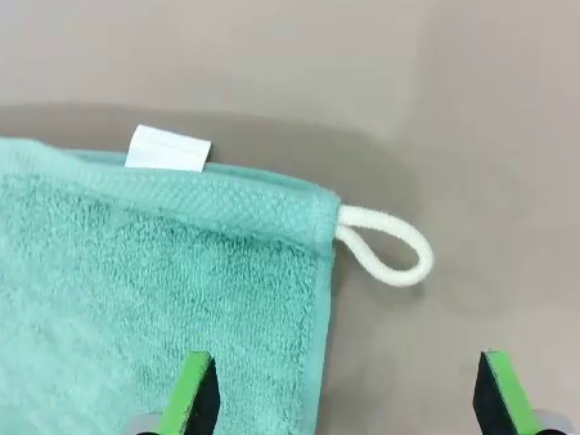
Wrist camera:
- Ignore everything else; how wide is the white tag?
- 0.5 in
